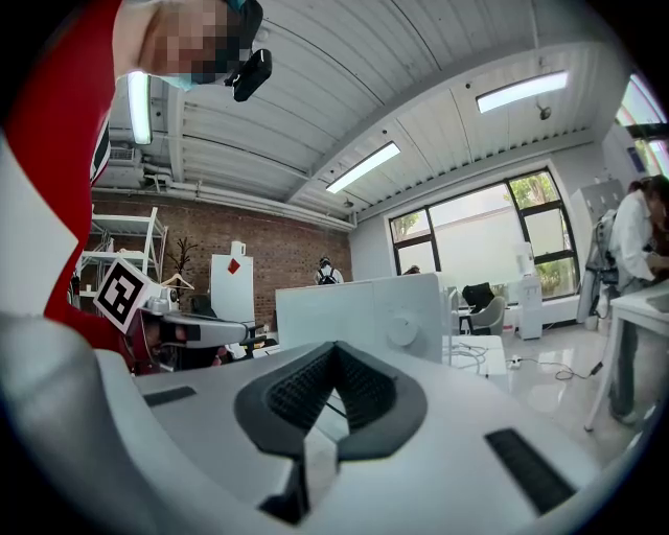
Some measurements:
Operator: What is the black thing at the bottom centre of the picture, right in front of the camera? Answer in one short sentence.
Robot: It is the pair of black, textured jaws of a gripper.
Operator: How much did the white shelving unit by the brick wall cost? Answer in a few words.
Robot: Can't tell from the photo.
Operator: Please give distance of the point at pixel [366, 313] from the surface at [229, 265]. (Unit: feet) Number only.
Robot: 6.6
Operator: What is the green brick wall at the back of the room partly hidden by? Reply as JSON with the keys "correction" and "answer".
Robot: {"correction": "The brick wall is reddish-brown, not green.", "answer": "It is partly hidden by white shelves, a white panel and a person, among other things."}
